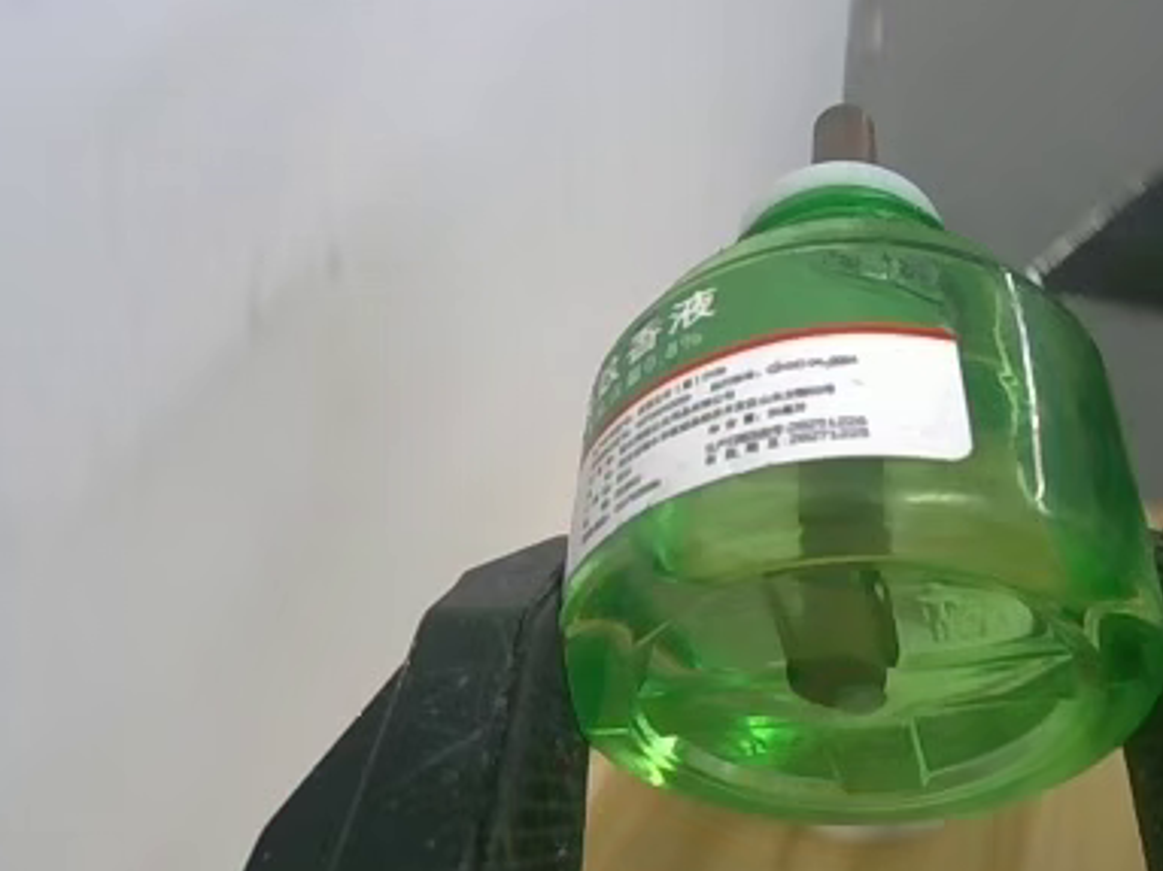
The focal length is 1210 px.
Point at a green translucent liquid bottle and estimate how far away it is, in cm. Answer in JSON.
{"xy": [754, 669], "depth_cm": 8.2}
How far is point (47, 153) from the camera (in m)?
0.206
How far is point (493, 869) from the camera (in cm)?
6.2
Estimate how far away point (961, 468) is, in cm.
7.3
